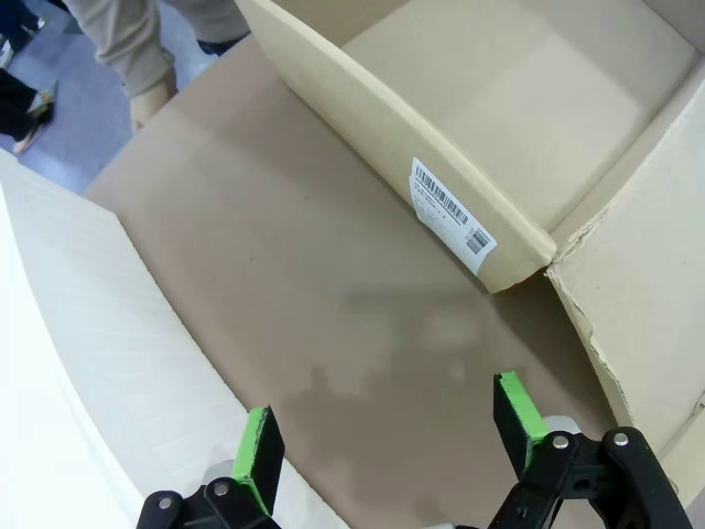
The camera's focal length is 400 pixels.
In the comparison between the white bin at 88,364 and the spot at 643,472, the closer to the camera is the spot at 643,472.
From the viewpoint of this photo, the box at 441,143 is 0.13 metres away.
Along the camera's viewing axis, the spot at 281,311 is 0.26 metres out.
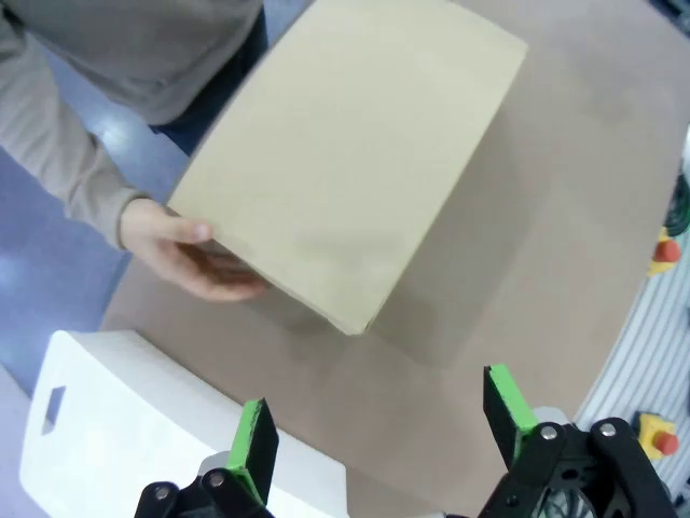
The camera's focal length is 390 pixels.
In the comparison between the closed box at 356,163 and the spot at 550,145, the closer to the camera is the closed box at 356,163.
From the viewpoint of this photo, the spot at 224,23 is 0.48 metres away.
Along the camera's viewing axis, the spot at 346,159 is 0.33 metres out.
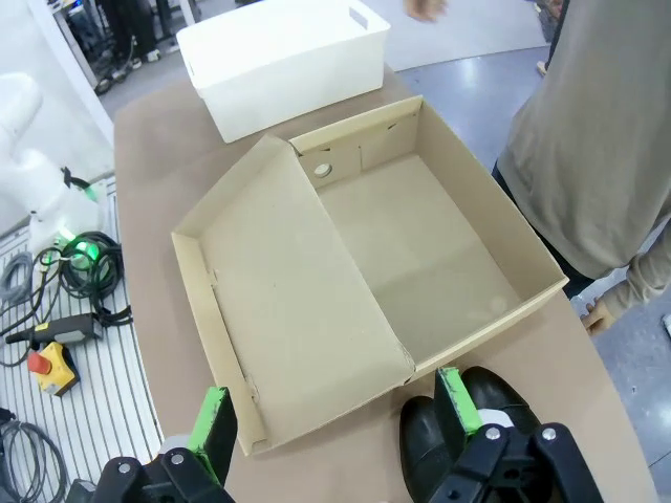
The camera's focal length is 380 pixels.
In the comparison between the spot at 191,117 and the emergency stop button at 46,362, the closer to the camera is the emergency stop button at 46,362.
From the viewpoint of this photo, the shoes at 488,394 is 0.41 metres away.
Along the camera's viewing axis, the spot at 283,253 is 0.46 metres out.
